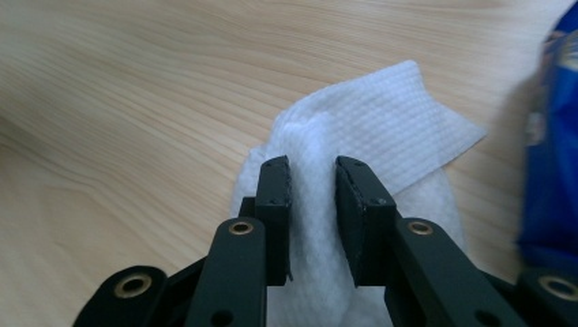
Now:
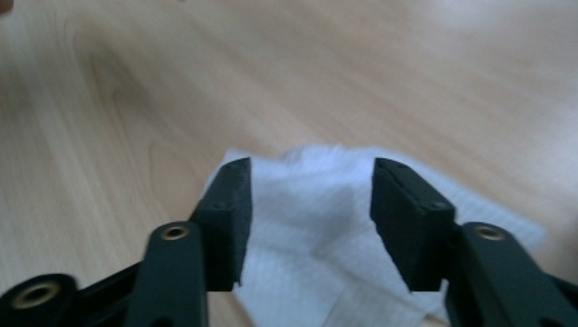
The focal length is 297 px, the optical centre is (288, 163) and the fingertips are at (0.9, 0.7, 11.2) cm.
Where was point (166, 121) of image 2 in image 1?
[56, 160]
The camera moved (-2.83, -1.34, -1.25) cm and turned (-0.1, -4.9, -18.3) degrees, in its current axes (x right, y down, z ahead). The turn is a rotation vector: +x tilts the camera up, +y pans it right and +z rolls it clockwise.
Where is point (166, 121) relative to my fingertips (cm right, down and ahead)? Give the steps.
Match in image 1: (56, 160)
Lens distortion: small
Without the rotation = (56, 160) rotated by (0.1, 4.9, 18.3) degrees = (106, 95)
Disparity in x = 106 − 166 = -60 px
Pixels from centre = 106 − 288 = -182 px
Depth = (focal length × move right − pixels from centre × move ahead) ÷ disparity = (297 × (-2.83) − (-182) × (-1.25)) ÷ (-60) = (-840.51 − 227.5) ÷ (-60) = -1068.01 ÷ (-60) = 17.8 cm
Right of the camera = (x − centre x) × depth ÷ focal length = (166 − 288) × 17.8 ÷ 297 = -7.3 cm
Down from the camera = (y − centre y) × depth ÷ focal length = (121 − 163) × 17.8 ÷ 297 = -2.5 cm
From the fingertips = (right, down, depth) − fingertips = (-7.3, -2.5, 17.8) − (0.9, 0.7, 11.2) = (-8.2, -3.2, 6.6) cm
Between the fingers? no
